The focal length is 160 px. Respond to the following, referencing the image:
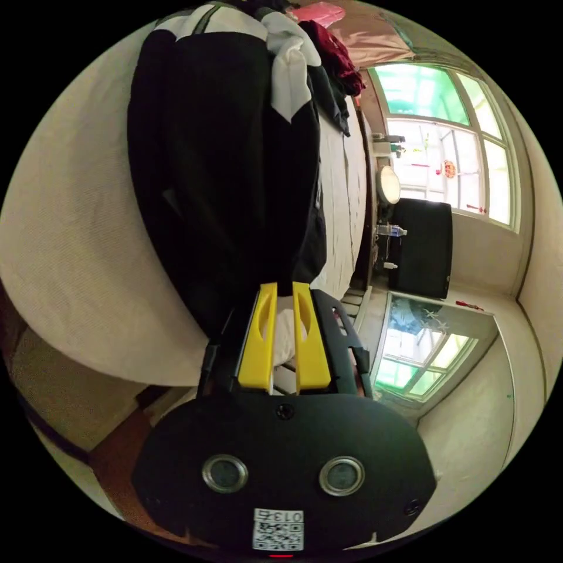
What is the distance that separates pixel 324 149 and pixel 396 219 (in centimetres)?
125.6

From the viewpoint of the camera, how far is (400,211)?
112.0 cm

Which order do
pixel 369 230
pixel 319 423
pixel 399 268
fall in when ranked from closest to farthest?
1. pixel 319 423
2. pixel 369 230
3. pixel 399 268

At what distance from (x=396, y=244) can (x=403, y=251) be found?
9.1cm

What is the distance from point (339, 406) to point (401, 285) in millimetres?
1552

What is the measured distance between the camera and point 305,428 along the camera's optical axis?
3.9 cm

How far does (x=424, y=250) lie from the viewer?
1.048 m

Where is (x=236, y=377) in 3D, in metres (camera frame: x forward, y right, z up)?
(0.060, -0.019, -0.038)

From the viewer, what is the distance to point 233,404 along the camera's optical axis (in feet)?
0.149

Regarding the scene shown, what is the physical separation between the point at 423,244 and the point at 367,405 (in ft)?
5.179

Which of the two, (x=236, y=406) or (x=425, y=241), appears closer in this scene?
(x=236, y=406)

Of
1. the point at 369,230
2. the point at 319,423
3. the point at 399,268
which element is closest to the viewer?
the point at 319,423

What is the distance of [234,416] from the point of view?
42 mm

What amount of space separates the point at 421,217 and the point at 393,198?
30.4 cm

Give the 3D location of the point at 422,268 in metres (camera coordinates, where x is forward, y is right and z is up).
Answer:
(1.080, 1.180, 0.151)

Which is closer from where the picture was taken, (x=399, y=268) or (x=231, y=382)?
(x=231, y=382)

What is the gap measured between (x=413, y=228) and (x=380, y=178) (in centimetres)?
51.7

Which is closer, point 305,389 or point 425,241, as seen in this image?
point 305,389

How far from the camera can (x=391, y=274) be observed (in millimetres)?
1262

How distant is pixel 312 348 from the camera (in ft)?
0.237

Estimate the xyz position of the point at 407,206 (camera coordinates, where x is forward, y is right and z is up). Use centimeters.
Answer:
(106.6, 106.8, 68.1)

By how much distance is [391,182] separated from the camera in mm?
991

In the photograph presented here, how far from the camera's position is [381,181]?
93.6 centimetres
